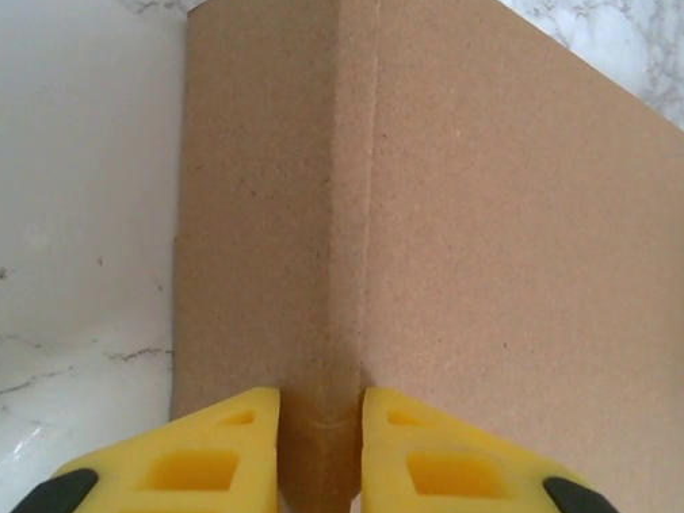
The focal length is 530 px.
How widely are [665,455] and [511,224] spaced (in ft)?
0.574

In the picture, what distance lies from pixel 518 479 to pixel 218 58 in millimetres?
90

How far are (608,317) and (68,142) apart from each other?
16.5 centimetres

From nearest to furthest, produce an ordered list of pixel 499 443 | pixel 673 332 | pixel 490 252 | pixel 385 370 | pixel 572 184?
pixel 499 443, pixel 385 370, pixel 490 252, pixel 572 184, pixel 673 332

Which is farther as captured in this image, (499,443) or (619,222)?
(619,222)

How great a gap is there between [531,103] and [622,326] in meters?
0.097

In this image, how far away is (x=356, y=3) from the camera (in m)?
0.083

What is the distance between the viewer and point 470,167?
0.114 m

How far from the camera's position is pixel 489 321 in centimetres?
12.4

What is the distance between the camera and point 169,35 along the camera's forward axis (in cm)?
11.4

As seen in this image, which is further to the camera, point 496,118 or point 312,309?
point 496,118

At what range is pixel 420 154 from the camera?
0.337 feet

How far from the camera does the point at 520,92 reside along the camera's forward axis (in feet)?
0.415

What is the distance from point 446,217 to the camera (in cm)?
11.0

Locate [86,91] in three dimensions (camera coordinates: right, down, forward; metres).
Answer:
(-0.051, -0.033, 0.102)

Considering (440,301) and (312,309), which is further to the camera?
(440,301)

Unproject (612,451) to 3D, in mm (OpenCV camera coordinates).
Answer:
(95, 68, 190)

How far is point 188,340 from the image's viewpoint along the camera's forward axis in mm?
112

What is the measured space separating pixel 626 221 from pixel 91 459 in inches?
6.92

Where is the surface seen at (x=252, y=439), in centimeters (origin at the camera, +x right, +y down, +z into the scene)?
(-1.2, 2.5, 7.3)

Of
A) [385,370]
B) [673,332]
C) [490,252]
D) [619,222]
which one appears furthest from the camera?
[673,332]

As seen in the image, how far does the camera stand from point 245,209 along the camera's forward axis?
3.83 inches

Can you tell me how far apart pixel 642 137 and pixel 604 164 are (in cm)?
3.6
